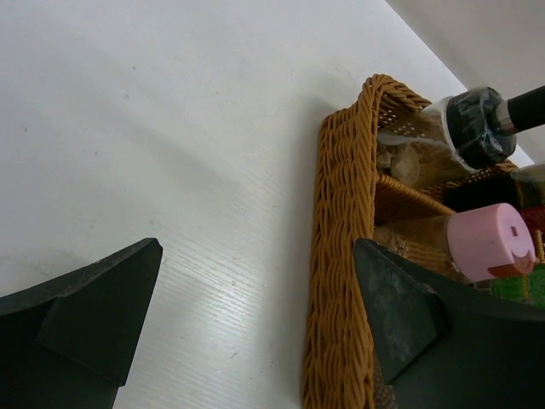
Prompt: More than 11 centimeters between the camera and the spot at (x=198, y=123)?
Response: Yes

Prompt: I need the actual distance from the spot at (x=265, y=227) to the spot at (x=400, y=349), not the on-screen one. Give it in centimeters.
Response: 16.0 centimeters

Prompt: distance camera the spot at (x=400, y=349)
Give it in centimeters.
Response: 9.9 centimeters

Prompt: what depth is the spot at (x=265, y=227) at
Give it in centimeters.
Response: 25.1 centimeters

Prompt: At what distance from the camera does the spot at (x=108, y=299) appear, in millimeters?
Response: 104 millimeters

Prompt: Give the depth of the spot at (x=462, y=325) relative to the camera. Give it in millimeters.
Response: 67 millimeters

